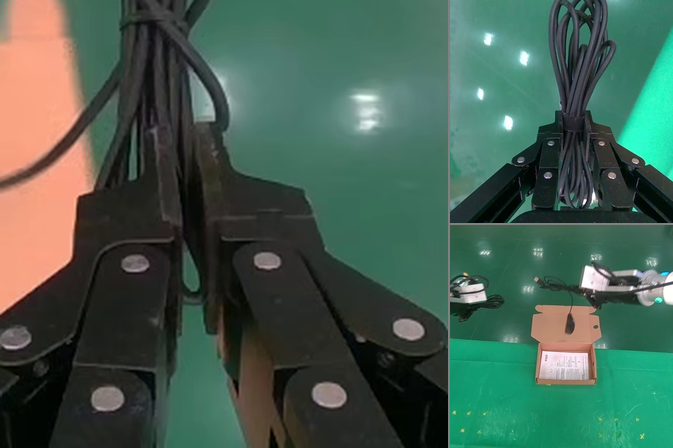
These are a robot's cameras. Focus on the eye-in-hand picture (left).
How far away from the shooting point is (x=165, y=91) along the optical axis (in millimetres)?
155

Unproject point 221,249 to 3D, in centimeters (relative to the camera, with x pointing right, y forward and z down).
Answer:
(-0.1, 12.2, 0.3)

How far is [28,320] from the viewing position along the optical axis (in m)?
0.105

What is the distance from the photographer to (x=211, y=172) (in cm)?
14.1

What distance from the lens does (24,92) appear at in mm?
565

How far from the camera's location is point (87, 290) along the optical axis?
0.112 m

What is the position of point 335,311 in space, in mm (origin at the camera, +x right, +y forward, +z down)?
(13, 108, 11)

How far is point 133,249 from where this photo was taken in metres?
0.121

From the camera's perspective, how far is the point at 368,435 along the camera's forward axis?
8.6cm

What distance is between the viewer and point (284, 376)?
0.314 feet

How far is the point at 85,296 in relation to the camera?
4.35 inches
